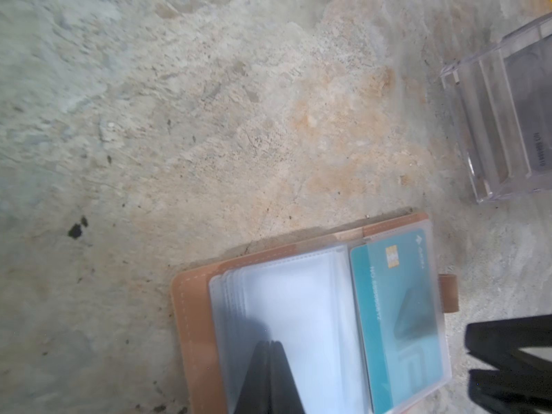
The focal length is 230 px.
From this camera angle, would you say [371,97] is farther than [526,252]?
No

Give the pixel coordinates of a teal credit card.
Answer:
[395,305]

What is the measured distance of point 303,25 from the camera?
4.90 inches

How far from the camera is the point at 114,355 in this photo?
0.076 meters

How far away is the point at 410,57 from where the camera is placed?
0.163 meters

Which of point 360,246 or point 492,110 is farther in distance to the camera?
point 492,110

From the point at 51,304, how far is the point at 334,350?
0.376 ft

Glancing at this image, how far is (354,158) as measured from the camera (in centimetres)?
13.3

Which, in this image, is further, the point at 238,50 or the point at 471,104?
the point at 471,104

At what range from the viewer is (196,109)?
9.6 centimetres

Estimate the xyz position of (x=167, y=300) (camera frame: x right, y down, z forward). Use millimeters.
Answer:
(-41, 33, 85)

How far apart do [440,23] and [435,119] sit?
0.070m

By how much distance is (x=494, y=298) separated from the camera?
0.194m

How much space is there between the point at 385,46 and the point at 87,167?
17.4 cm

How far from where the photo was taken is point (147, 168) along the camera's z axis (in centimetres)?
8.6

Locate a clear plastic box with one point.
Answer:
(485,126)

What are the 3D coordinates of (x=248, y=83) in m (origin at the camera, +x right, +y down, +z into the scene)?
(-0.013, -0.052, 0.108)

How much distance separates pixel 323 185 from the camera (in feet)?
0.399

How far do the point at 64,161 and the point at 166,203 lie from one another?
0.109 ft
